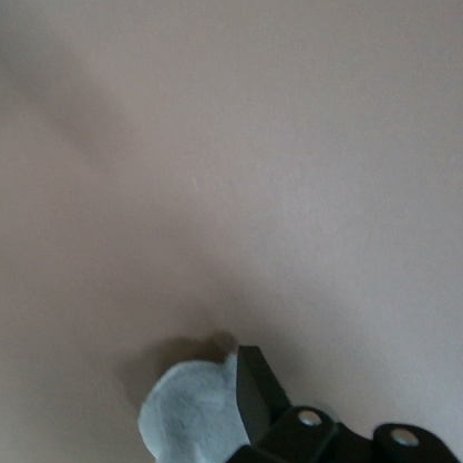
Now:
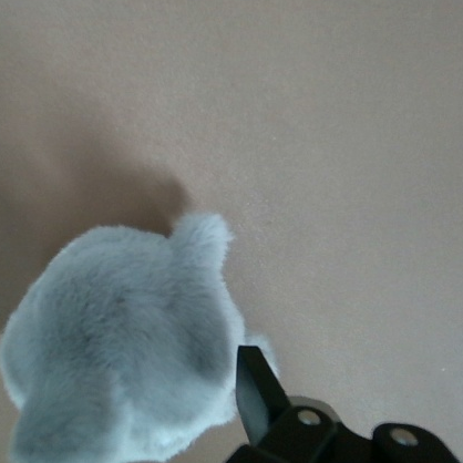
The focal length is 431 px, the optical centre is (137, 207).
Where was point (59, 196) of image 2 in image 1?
[164, 341]
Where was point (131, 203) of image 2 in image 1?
[201, 342]
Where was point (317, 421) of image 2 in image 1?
on the gripper
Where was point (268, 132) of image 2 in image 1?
[275, 305]
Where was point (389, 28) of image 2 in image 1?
[339, 250]
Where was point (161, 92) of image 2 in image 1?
[214, 291]
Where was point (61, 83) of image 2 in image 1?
[164, 291]
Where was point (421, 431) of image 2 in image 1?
on the gripper
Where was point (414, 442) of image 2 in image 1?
on the gripper
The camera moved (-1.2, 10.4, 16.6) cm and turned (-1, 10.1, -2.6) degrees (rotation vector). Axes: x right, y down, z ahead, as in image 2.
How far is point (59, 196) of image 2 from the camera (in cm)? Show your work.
Same point in image 1: (164, 341)
Lens distortion: small
Corrected for the turn = (164, 341) rotated by (1, -10.1, 2.6) degrees = (82, 333)
Parallax in y = 333 - 196 = 137 px
Pixels from centre = 333 - 207 = 126 px
Depth = (focal length * move down - pixels from centre * move ahead) / parallax = (431 * 10.4 - 126 * 16.6) / 137 = (4482.4 - 2091.6) / 137 = 2390.8 / 137 = 17.5 cm
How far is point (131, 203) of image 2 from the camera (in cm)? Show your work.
Same point in image 1: (201, 342)
Lens distortion: small
Corrected for the turn = (201, 342) rotated by (1, -10.1, 2.6) degrees = (119, 334)
Parallax in y = 334 - 203 = 131 px
Pixels from centre = 334 - 207 = 127 px
Depth = (focal length * move down - pixels from centre * move ahead) / parallax = (431 * 10.4 - 127 * 16.6) / 131 = (4482.4 - 2108.2) / 131 = 2374.2 / 131 = 18.1 cm
